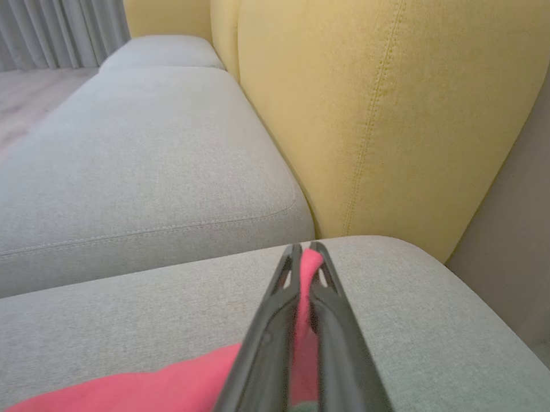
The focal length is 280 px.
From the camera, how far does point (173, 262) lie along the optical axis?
41.6 cm

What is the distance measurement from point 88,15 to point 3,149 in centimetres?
198.3

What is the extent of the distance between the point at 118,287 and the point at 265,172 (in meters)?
0.312

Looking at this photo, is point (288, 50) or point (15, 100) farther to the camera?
point (15, 100)

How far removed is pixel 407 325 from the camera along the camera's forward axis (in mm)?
243

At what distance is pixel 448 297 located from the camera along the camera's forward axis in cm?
28.0

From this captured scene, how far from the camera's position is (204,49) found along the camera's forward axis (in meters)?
1.687

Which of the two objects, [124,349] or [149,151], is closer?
[124,349]

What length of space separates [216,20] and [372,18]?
170.5 centimetres

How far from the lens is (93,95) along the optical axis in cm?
84.5

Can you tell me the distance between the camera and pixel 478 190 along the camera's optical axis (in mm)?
459

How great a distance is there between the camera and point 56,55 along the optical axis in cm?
281.3

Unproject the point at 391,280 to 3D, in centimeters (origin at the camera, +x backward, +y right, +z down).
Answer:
(-29.4, 12.7, 8.2)

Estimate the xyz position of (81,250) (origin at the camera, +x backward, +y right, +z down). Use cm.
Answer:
(-39.5, -25.8, 6.0)

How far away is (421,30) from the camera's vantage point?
1.019 feet

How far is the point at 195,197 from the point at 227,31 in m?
1.208

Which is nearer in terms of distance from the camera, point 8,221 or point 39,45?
point 8,221

